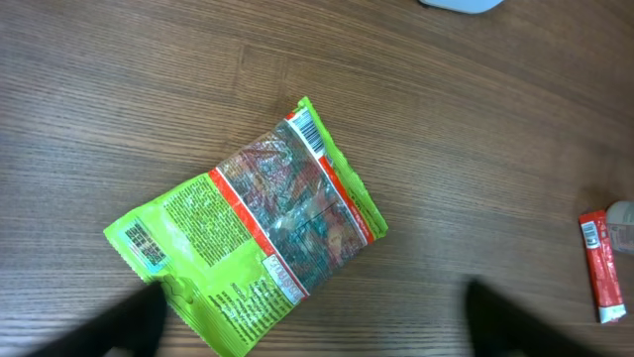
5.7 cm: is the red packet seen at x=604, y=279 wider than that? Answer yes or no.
No
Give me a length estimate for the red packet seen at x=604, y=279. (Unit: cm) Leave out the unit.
14.2
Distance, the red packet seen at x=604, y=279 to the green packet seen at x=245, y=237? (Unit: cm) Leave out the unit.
45.6
